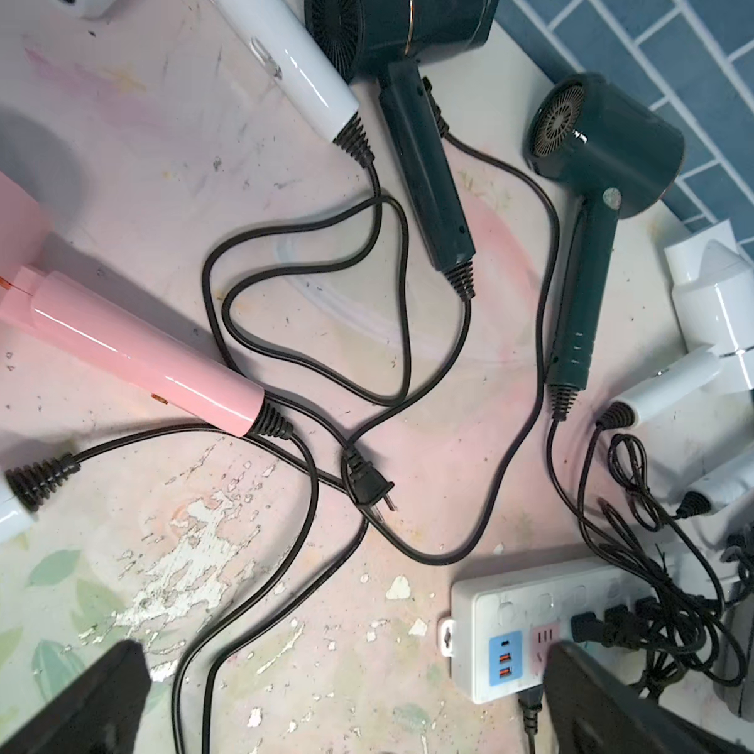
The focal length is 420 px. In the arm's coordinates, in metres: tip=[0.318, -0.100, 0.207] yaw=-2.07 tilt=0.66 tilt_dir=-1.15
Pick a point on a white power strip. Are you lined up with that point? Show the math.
White power strip: pixel (497, 626)
Spot straight below the gripper: (218, 501)
Error right in the picture ≈ 0.200 m
Error up in the picture ≈ -0.097 m
Picture right, in the arm's axes = (cos(yaw), sin(yaw)) = (cos(-2.07), sin(-2.07)) = (-0.479, -0.878)
Picture up, in the arm's axes = (-sin(yaw), cos(yaw)) = (0.878, -0.479)
Move = error right · picture right + error up · picture up = 0.200 · (-0.479, -0.878) + (-0.097) · (0.878, -0.479) = (-0.181, -0.129) m
Target = tip + move = (0.318, -0.100) + (-0.181, -0.129) = (0.137, -0.229) m
Length of the move = √((-0.181)² + (-0.129)²) = 0.222 m
Lined up (within 0.02 m)? 0.222 ≥ 0.02, so no
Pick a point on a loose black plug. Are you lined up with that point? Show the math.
Loose black plug: pixel (368, 484)
Spot straight below the gripper: (218, 501)
Error right in the picture ≈ 0.096 m
Error up in the picture ≈ 0.007 m
Picture right, in the arm's axes = (cos(yaw), sin(yaw)) = (cos(-2.07), sin(-2.07)) = (-0.479, -0.878)
Picture up, in the arm's axes = (-sin(yaw), cos(yaw)) = (0.878, -0.479)
Move = error right · picture right + error up · picture up = 0.096 · (-0.479, -0.878) + 0.007 · (0.878, -0.479) = (-0.040, -0.088) m
Target = tip + move = (0.318, -0.100) + (-0.040, -0.088) = (0.278, -0.188) m
Length of the move = √((-0.040)² + (-0.088)²) = 0.097 m
Lined up (within 0.02 m)? 0.097 ≥ 0.02, so no
